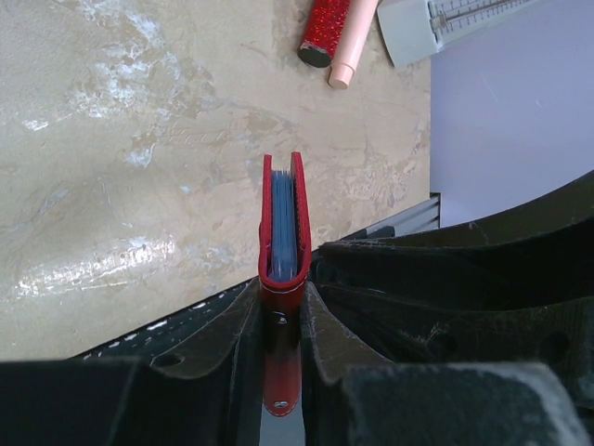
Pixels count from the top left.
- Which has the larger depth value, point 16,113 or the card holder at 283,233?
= point 16,113
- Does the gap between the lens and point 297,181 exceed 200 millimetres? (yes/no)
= No.
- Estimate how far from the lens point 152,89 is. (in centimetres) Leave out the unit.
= 29.0
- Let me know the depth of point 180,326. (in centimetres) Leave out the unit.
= 33.2
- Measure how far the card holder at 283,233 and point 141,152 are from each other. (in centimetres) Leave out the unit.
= 21.4
